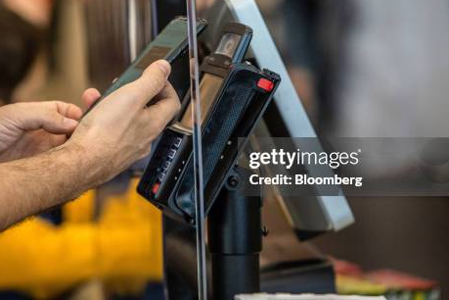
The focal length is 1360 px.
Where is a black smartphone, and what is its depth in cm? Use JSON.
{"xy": [164, 51], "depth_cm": 137.7}
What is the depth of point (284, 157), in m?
1.369
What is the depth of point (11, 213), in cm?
130.5
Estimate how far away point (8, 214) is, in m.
1.304
